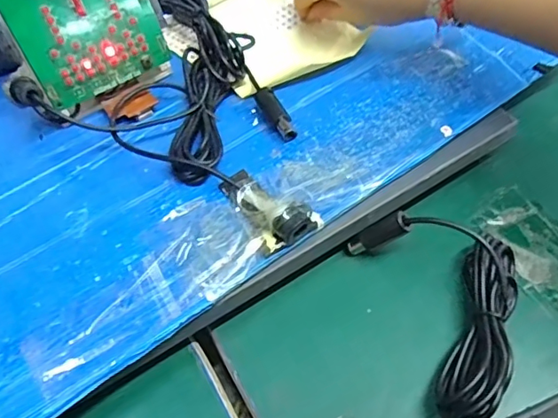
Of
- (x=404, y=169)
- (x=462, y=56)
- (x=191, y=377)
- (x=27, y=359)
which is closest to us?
(x=27, y=359)

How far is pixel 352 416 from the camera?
27.0 cm

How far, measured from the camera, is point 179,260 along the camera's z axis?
0.288 metres

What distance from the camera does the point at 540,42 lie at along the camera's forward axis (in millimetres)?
285

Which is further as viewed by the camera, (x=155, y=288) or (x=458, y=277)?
(x=458, y=277)

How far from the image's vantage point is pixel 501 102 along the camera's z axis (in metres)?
0.345

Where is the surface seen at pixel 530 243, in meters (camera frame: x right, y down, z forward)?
(0.153, 0.021, 0.320)

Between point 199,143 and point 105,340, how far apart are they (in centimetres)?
13.0

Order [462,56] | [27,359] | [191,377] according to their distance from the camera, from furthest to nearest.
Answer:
[462,56] → [191,377] → [27,359]

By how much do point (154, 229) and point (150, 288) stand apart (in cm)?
3.8

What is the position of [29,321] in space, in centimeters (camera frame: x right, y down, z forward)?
(-13.3, 6.0, 27.3)

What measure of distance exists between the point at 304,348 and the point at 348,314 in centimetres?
3.2

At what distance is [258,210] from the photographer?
0.293 meters

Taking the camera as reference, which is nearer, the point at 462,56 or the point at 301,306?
the point at 301,306

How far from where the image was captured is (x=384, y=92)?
1.176 ft

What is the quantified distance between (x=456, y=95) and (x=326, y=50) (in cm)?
10.1

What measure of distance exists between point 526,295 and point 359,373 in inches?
4.24

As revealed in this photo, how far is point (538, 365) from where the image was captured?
27.9 cm

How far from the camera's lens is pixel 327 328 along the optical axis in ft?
0.982

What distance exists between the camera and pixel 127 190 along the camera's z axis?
324 mm

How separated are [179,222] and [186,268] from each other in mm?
32

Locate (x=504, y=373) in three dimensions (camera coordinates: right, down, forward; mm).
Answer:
(107, 78, 249)

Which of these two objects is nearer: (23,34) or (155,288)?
(155,288)
